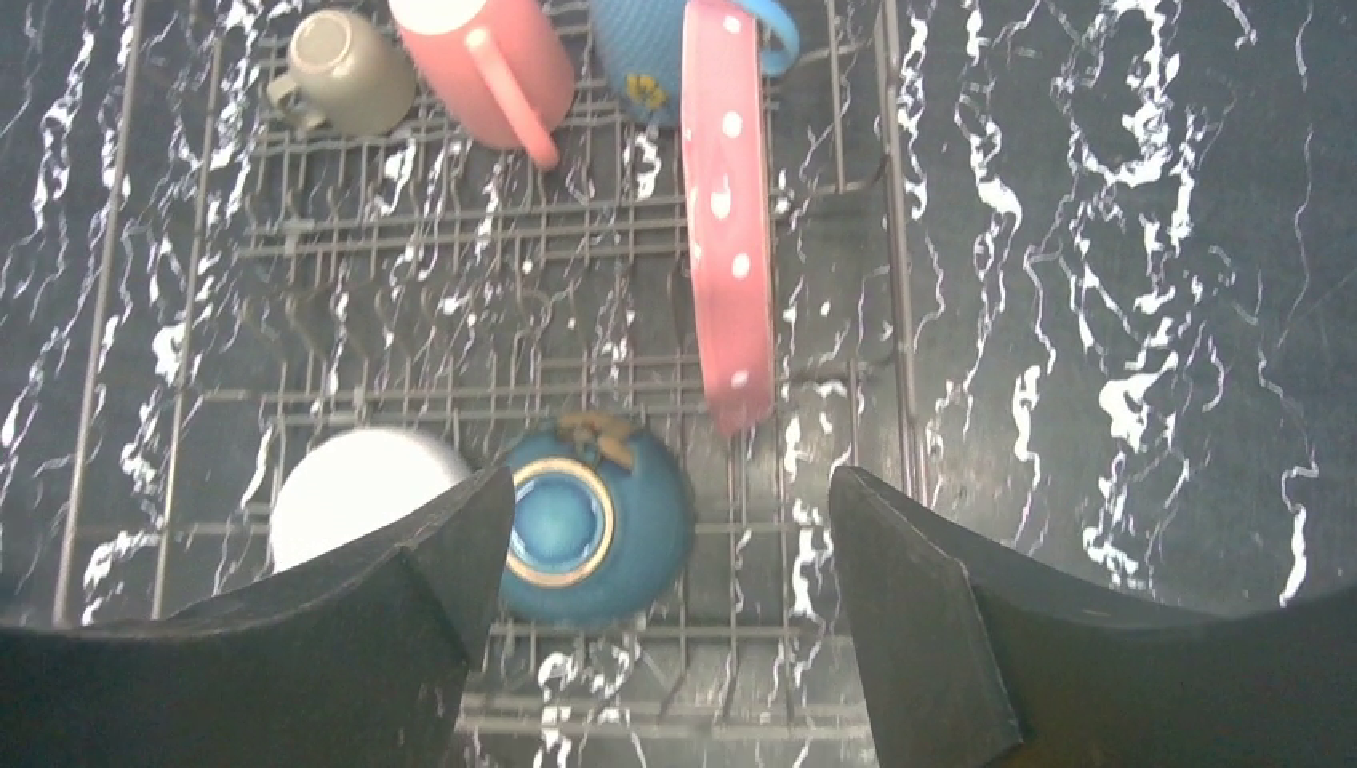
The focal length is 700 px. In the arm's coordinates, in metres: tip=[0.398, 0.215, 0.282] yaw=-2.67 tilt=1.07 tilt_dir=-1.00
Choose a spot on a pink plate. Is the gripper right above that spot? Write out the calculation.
Pink plate: at (722, 87)
Going straight down, the gripper lands at: (747, 506)
Gap right in the image ≈ 0.007 m, ignoring height (the point only appears left of the landing spot because of the viewpoint)
Gap up in the image ≈ 0.138 m
Image right, in the arm's axes = (cos(yaw), sin(yaw)) = (cos(-2.67), sin(-2.67)) = (-0.891, -0.454)
Image up, in the arm's axes = (-sin(yaw), cos(yaw)) = (0.454, -0.891)
Move = gap right × image right + gap up × image up = 0.007 × (-0.891, -0.454) + 0.138 × (0.454, -0.891) = (0.056, -0.126) m
Goal = tip + move = (0.398, 0.215) + (0.056, -0.126) = (0.454, 0.089) m
Distance to move = √(0.056² + (-0.126)²) = 0.138 m
Lined up (within 0.02 m)? 0.138 ≥ 0.02, so no
